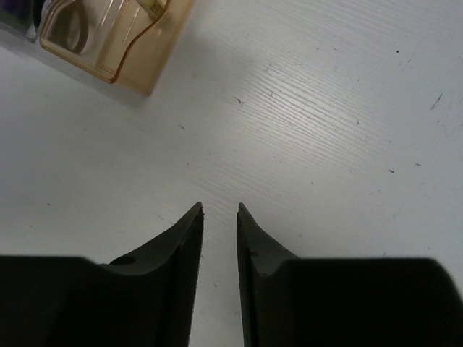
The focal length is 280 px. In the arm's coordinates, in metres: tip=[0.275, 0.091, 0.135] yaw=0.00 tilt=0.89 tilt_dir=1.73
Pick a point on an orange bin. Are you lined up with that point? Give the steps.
Orange bin: pixel (123, 58)
Spot straight below the gripper: (249, 193)
Error right in the image ≈ -0.094 m
Error up in the image ≈ 0.111 m
Image right, in the arm's axes = (cos(yaw), sin(yaw)) = (cos(0.00), sin(0.00)) = (1.000, 0.000)
Image up, in the arm's axes = (-sin(yaw), cos(yaw)) = (0.000, 1.000)
Move = error right × image right + error up × image up = -0.094 × (1.000, 0.000) + 0.111 × (0.000, 1.000) = (-0.094, 0.111) m
Goal = tip + move = (0.275, 0.091) + (-0.094, 0.111) = (0.181, 0.202) m
Distance to move = √((-0.094)² + 0.111²) = 0.145 m
Lined up (within 0.02 m)? 0.145 ≥ 0.02, so no
